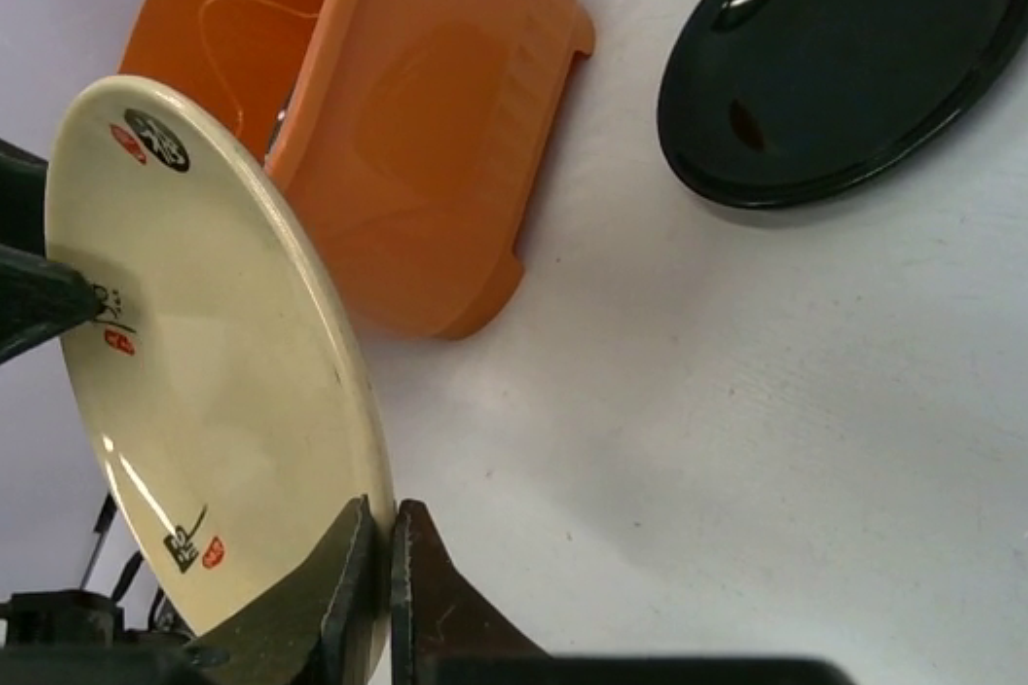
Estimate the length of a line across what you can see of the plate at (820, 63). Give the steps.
Actual span ≈ 13.9 cm
Edge pixels: (664, 79), (993, 79)
Span in pixels = 993 − 664 = 329 px
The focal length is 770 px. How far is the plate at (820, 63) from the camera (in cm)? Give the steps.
Distance = focal length × actual span ÷ span in pixels = 770 × 13.9 ÷ 329 = 32.5 cm
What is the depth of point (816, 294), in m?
0.301
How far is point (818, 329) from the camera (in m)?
0.297
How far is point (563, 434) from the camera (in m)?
0.381
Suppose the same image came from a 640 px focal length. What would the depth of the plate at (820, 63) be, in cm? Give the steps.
Distance = focal length × actual span ÷ span in pixels = 640 × 13.9 ÷ 329 = 27.0 cm
